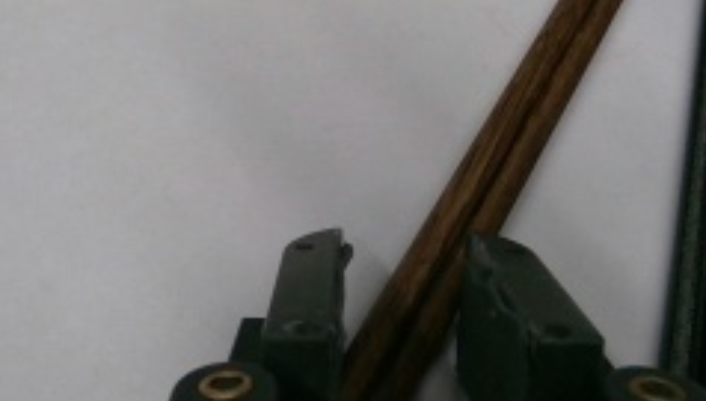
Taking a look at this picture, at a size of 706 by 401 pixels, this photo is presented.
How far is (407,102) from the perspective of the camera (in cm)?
12.7

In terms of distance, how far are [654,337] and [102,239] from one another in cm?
9.8

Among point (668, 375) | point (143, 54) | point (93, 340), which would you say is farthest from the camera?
point (143, 54)

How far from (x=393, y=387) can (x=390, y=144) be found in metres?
0.045

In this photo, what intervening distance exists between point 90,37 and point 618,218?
10.8 cm

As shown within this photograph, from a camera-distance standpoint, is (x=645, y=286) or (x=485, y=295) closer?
(x=485, y=295)

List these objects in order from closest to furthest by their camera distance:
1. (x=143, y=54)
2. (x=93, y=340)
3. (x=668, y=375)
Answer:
(x=668, y=375), (x=93, y=340), (x=143, y=54)

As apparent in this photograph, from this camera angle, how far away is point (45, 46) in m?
0.129

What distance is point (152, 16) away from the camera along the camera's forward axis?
13.3 centimetres

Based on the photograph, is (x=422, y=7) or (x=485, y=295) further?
(x=422, y=7)

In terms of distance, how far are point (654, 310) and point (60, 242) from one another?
4.16 inches

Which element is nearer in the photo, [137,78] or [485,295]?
[485,295]

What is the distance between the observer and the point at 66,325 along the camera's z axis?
109 mm

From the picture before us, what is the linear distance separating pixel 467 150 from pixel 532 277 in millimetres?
48

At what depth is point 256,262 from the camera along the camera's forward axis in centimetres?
11.4

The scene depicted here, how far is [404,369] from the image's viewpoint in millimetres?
104

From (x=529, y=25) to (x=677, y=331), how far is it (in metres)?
0.066

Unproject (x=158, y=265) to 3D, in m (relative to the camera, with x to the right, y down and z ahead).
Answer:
(-0.034, 0.012, 0.113)

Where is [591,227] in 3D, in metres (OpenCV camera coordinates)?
(0.043, 0.005, 0.118)

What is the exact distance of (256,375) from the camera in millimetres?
66

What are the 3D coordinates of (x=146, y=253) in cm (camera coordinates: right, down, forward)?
(-3.7, 1.0, 11.4)

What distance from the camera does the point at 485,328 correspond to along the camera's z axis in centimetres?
8.1

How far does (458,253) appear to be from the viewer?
0.356 feet
